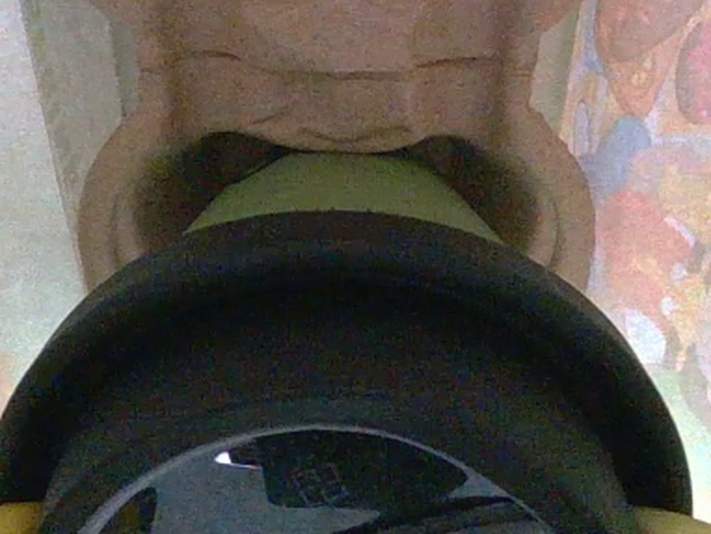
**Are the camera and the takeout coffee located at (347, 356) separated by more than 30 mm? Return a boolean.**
True

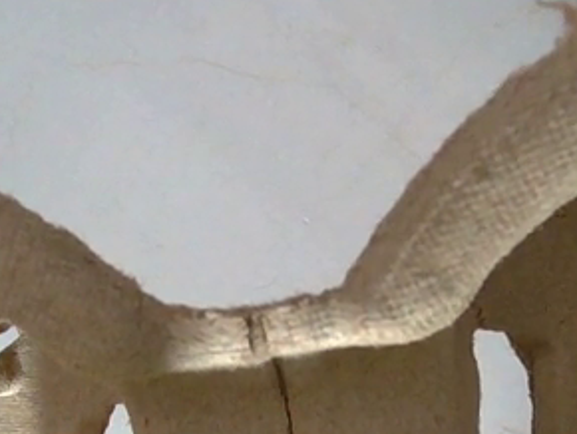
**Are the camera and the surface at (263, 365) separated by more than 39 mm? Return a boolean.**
True

